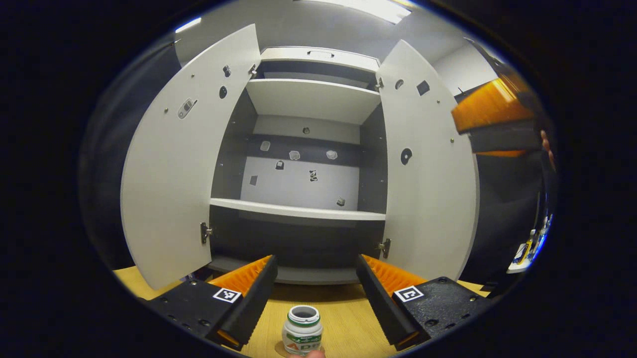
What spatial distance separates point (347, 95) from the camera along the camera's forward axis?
46.7 centimetres

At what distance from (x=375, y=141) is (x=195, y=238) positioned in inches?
23.99

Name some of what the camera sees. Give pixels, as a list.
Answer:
- small white bottle (302, 330)
- wooden table (343, 318)

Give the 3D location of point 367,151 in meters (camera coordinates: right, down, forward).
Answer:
(0.190, -0.126, 0.576)

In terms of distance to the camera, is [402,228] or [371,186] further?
[371,186]

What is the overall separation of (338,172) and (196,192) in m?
0.512

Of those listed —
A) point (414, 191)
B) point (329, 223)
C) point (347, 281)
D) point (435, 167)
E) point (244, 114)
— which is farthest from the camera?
point (329, 223)

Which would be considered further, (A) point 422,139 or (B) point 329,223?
(B) point 329,223

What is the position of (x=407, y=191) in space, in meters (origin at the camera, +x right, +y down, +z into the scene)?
(0.192, 0.026, 0.302)

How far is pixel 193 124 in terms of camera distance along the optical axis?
22.0 centimetres

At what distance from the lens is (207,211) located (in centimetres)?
31.7

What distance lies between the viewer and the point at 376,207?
0.463 meters

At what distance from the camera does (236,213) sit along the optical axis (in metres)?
0.523

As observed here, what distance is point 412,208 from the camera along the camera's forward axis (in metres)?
0.275

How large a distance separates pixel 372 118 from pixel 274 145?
409 mm

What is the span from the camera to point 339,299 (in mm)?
391

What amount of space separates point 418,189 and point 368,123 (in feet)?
1.379

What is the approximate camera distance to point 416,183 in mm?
273
